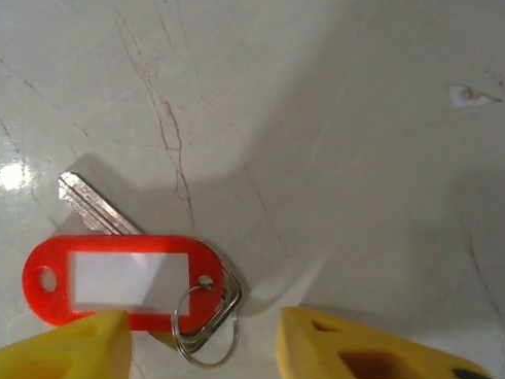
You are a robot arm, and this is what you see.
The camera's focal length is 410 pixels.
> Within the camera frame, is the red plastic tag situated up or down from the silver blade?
down
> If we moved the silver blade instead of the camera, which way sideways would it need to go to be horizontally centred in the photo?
right
